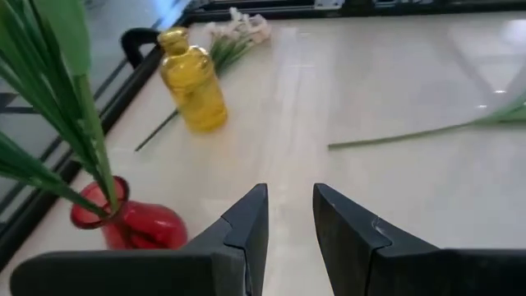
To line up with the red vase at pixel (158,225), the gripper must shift left.
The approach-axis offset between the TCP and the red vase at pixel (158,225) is 0.09 m.
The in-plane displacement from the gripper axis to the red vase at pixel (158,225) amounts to 0.10 m left and 0.08 m down.
